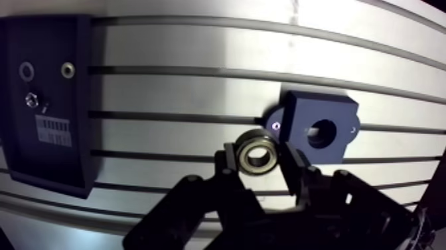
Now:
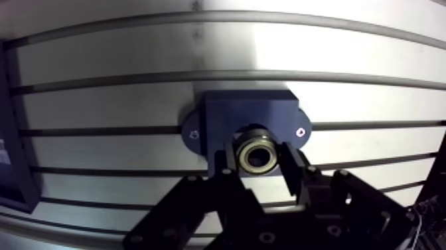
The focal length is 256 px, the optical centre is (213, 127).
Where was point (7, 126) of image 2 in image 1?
[81, 105]
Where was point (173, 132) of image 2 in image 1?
[254, 123]
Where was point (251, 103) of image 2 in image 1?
[328, 103]
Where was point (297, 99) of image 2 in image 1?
[357, 104]
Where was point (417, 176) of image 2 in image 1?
[424, 175]
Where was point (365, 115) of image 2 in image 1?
[395, 120]
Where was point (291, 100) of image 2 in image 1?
[352, 104]
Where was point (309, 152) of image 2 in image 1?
[353, 147]
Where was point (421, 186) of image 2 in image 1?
[426, 185]
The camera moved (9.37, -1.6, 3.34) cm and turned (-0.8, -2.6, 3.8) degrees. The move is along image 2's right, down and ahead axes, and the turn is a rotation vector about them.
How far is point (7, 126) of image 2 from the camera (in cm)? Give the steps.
In image 1: (81, 105)
Lens distortion: too large to triangulate
Depth ≈ 20.4 cm
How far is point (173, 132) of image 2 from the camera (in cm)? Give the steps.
In image 1: (254, 123)
Lens distortion: small
Corrected for the turn = (254, 123) rotated by (0.8, 2.6, -3.8) degrees = (266, 116)
Disparity in x = 266 - 173 = 93 px
Pixels from centre = 266 - 213 = 53 px
Depth = (focal length · move right - pixels from centre · move ahead) / disparity = (256 · 9.37 - 53 · 3.34) / 93 = (2398.72 - 177.02) / 93 = 2221.7 / 93 = 23.9 cm
